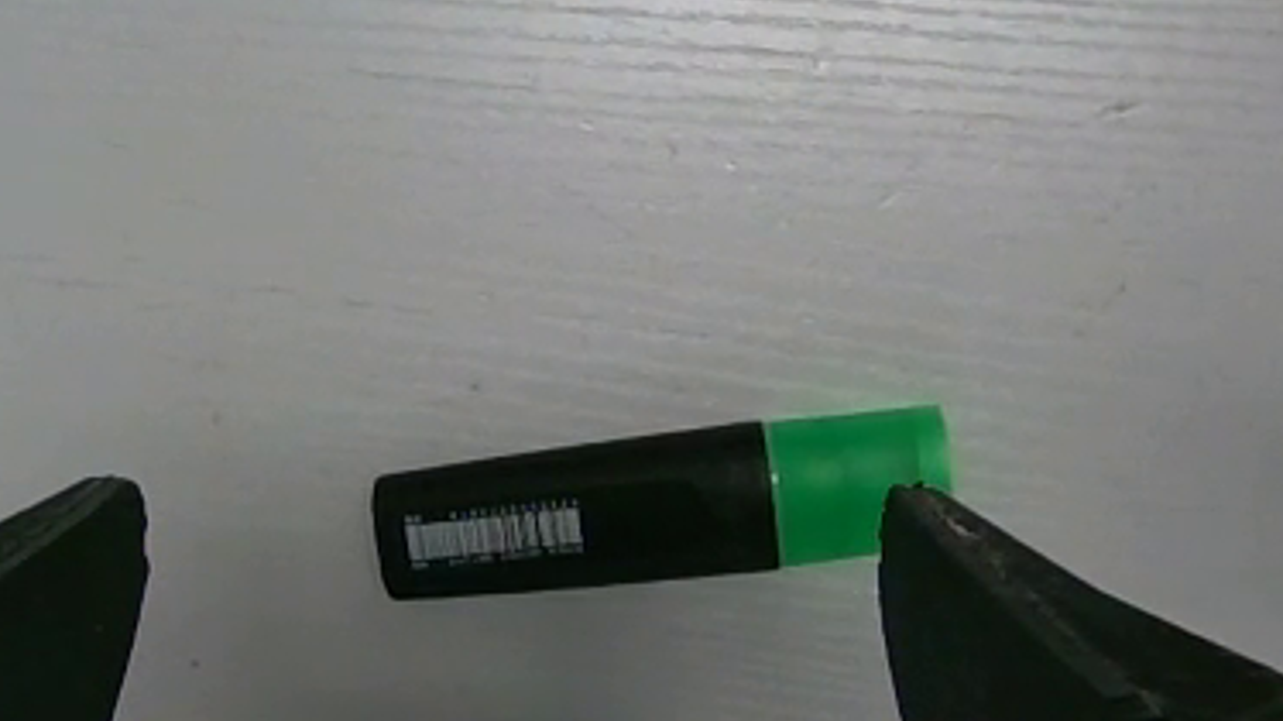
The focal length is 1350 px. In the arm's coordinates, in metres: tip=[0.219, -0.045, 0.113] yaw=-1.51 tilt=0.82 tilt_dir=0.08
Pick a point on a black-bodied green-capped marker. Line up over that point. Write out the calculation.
Black-bodied green-capped marker: at (667, 502)
Going straight down, the gripper lands at: (543, 409)
Error right in the image ≈ 0.023 m
Error up in the image ≈ -0.014 m
Image right, in the arm's axes = (cos(yaw), sin(yaw)) = (cos(-1.51), sin(-1.51)) = (0.061, -0.998)
Image up, in the arm's axes = (-sin(yaw), cos(yaw)) = (0.998, 0.061)
Move = error right × image right + error up × image up = 0.023 × (0.061, -0.998) + (-0.014) × (0.998, 0.061) = (-0.013, -0.024) m
Goal = tip + move = (0.219, -0.045) + (-0.013, -0.024) = (0.206, -0.069) m
Length of the move = √((-0.013)² + (-0.024)²) = 0.027 m
Lined up to begin with (within 0.02 m)? 0.027 ≥ 0.02, so no
